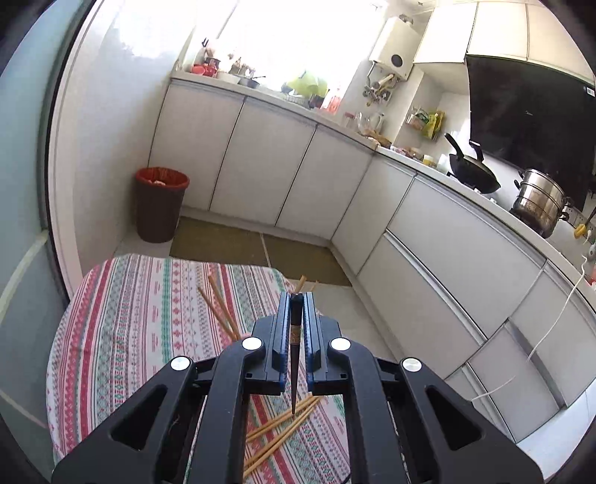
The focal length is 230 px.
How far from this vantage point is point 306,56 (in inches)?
51.76

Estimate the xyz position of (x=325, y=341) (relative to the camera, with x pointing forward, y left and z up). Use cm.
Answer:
(8.3, -1.1, -3.8)

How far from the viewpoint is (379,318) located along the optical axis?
1.038 m

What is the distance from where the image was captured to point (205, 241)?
1100 mm

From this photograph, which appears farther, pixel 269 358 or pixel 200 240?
pixel 200 240

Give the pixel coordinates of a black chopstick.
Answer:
(294, 357)

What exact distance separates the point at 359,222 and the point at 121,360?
1.250 metres

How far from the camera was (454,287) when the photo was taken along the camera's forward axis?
691 millimetres

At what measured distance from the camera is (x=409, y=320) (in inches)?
33.28

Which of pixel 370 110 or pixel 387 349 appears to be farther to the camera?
pixel 370 110

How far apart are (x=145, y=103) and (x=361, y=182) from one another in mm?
1214

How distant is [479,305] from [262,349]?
0.822m

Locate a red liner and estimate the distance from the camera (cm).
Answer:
(173, 177), 96.3 cm

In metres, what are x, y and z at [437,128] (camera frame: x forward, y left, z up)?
(1.311, -1.027, 0.849)

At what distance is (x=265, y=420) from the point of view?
30.0 centimetres

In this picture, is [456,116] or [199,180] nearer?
[199,180]

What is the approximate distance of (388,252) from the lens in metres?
1.043

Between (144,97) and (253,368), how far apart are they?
958 millimetres

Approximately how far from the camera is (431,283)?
2.582 feet
